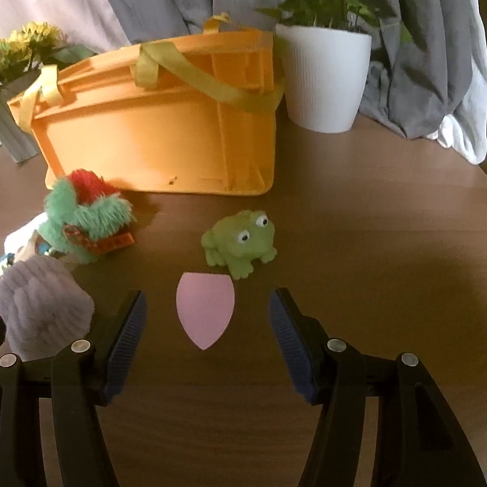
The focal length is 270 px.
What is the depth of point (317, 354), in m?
0.068
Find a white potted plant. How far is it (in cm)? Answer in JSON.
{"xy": [326, 70], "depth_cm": 26.7}
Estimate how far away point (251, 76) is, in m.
0.168
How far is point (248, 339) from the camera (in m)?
0.162
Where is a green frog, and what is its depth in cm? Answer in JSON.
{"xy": [240, 244], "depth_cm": 17.2}
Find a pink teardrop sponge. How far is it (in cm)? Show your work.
Location: (204, 308)
Edge pixels: (176, 310), (233, 312)
Span in the image = √((233 − 176)² + (312 − 310)²) = 57 px
Real span ≈ 3.5 cm
Depth = focal length × real span ÷ span in the image = 270 × 3.5 ÷ 57 = 16.6 cm
